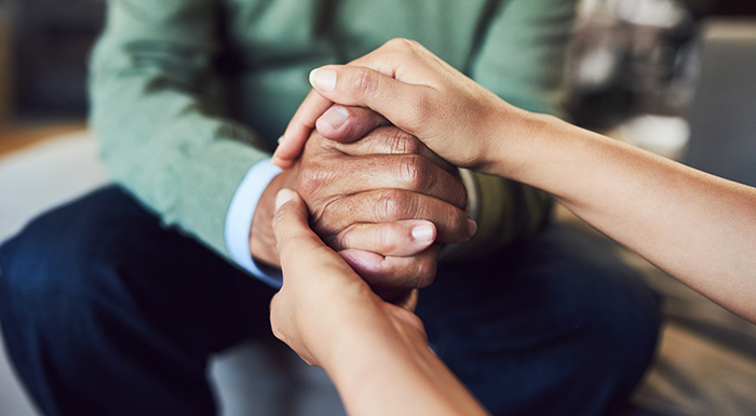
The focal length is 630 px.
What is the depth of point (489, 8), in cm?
53.9
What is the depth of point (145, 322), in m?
0.384
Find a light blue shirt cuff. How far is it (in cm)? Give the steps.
Position in the image: (244, 220)
Edge pixels: (248, 271), (252, 166)
Apparent size = sqrt((252 - 248)^2 + (271 - 166)^2) = 105 px
Actual size ≈ 6.5 cm
Distance = focal length * actual size / apparent size = 630 * 6.5 / 105 = 39.0 cm
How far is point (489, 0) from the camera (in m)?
0.531
